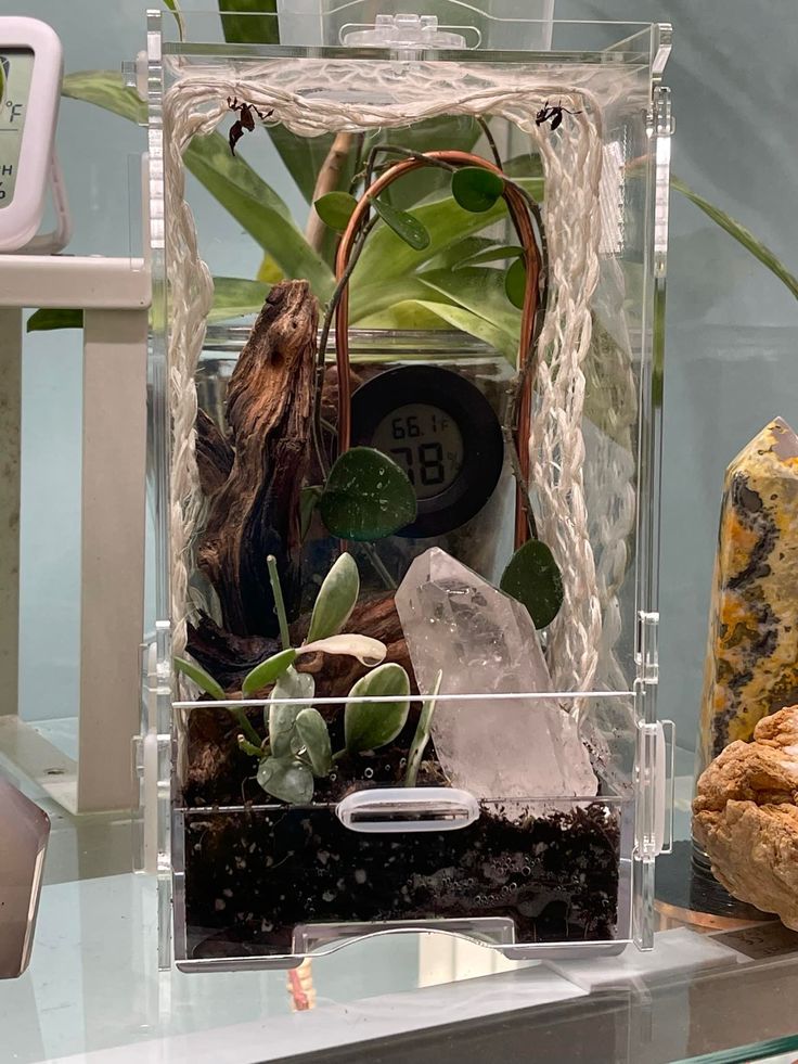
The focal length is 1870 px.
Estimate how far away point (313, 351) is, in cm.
42.3
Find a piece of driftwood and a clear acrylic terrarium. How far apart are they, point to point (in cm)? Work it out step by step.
Piece of driftwood: at (266, 463), depth ≈ 41.9 cm
Clear acrylic terrarium: at (404, 482), depth ≈ 41.5 cm
Offset across the image ≈ 3.1 cm
Depth offset = 41.9 - 41.5 = 0.4 cm
Total distance = √(offset across the image² + depth offset²) = √(3.1² + 0.4²) = 3.1 cm
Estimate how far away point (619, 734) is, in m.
0.428
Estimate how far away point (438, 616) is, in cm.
41.5
